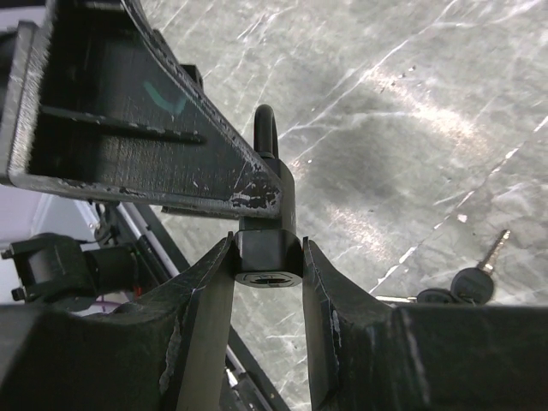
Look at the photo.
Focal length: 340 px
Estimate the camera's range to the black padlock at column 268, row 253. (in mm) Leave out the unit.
127
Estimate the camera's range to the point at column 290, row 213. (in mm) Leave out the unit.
139
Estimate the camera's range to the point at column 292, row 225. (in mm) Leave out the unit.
136
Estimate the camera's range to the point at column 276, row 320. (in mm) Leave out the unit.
353
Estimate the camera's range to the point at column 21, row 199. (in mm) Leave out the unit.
630
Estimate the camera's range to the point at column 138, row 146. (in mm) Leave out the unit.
114
